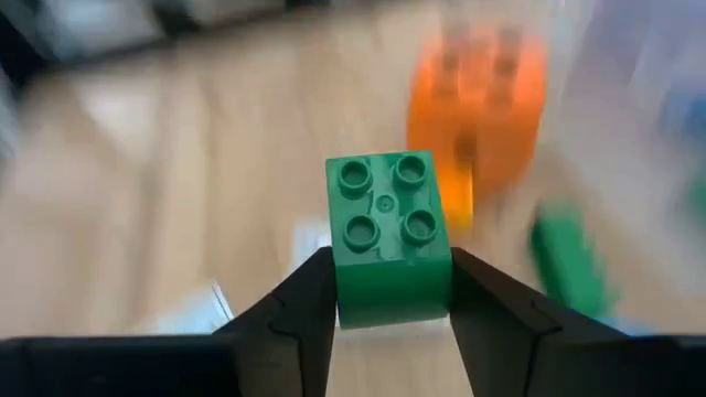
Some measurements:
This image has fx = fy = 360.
| depth at the green block | 9.6 cm |
| est. length of the green block | 4.9 cm |
| breadth of the green block | 3.1 cm |
